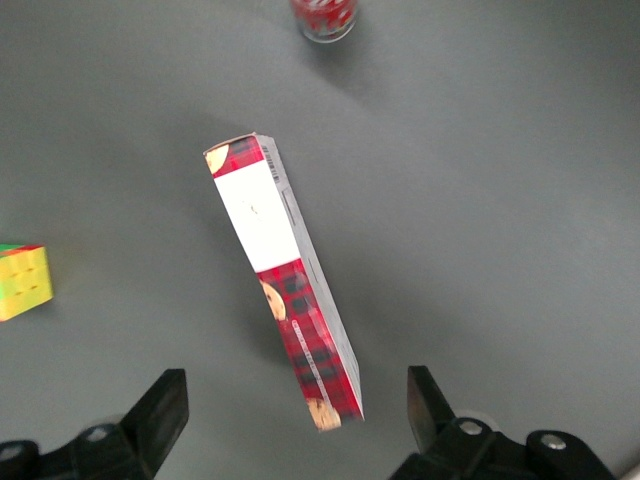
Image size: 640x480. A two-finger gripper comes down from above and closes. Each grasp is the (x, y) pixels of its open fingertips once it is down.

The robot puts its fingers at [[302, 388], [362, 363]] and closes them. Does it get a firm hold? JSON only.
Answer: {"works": false, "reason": "off_balance"}

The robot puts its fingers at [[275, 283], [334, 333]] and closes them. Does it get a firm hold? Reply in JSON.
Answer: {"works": false, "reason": "too_narrow"}

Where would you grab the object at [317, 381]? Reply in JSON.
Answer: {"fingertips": [[262, 293], [329, 272]]}

